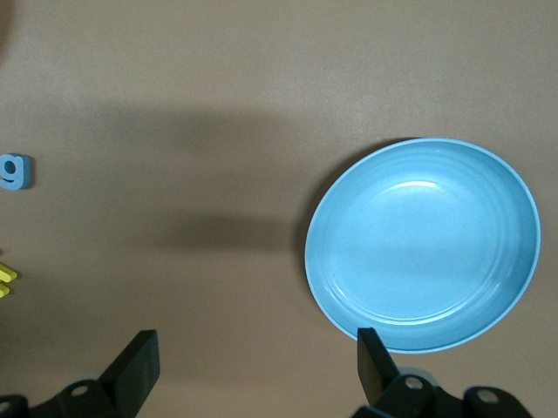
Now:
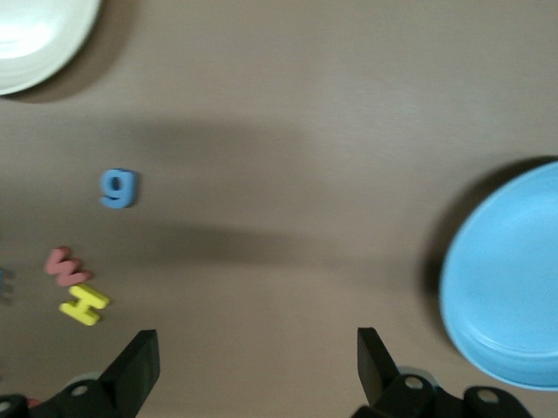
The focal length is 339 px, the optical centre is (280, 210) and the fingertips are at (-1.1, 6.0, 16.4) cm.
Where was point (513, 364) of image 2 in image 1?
[383, 331]
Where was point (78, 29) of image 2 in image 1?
out of view
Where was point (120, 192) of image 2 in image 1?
[14, 175]
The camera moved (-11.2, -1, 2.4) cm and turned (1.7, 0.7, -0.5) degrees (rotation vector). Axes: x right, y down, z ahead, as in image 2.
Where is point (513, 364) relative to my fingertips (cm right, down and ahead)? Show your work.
In image 1: (383, 331)
Lens distortion: small
Without the rotation = (383, 331) rotated by (-1.7, -0.7, 0.5) degrees = (379, 343)
Disparity in x = 379 - 513 = -134 px
Pixels from centre = 379 - 280 = 99 px
Depth = (focal length * move right - pixels from centre * move ahead) / disparity = (339 * (-11.2) - 99 * 2.4) / (-134) = (-3796.8 - 237.6) / (-134) = -4034.4 / (-134) = 30.1 cm
Right of the camera ≈ 20.9 cm
Down from the camera ≈ 13.9 cm
Offset = (right, down, depth) - fingertips = (20.9, 13.9, 30.1) - (-1.1, 6.0, 16.4) = (22.0, 7.9, 13.7) cm
Between the fingers? no
